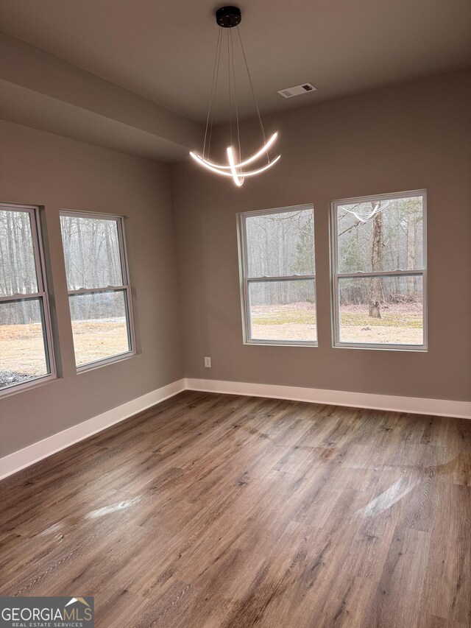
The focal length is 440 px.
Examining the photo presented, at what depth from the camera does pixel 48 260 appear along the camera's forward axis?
3.66 m

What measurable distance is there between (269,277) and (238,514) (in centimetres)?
266

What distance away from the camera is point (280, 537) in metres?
2.38

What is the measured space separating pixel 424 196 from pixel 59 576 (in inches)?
152

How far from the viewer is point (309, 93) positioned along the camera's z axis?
3936mm

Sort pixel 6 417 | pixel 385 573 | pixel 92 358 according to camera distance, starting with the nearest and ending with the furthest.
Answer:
pixel 385 573 < pixel 6 417 < pixel 92 358

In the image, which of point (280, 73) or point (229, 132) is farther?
point (229, 132)

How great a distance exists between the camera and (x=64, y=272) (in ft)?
12.4

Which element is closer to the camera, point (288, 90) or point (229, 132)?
point (288, 90)

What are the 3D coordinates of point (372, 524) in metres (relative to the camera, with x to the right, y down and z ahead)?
(0.76, 1.16, 2.44)

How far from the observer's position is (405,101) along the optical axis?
12.7 feet

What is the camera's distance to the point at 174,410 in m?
4.58

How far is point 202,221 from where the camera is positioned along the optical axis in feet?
16.3

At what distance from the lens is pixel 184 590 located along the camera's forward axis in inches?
80.0

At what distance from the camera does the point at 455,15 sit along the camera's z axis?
279 cm

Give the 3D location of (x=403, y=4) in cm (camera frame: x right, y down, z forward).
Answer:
(100, -184, 264)

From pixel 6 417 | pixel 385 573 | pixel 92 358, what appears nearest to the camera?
pixel 385 573

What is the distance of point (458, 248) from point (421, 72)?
1.48 meters

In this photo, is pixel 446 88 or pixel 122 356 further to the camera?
pixel 122 356

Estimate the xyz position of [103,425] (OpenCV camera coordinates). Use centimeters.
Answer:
(-124, 105, 417)

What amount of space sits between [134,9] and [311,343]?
3209 mm

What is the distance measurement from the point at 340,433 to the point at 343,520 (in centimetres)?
129

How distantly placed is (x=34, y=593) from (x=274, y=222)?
12.1 feet
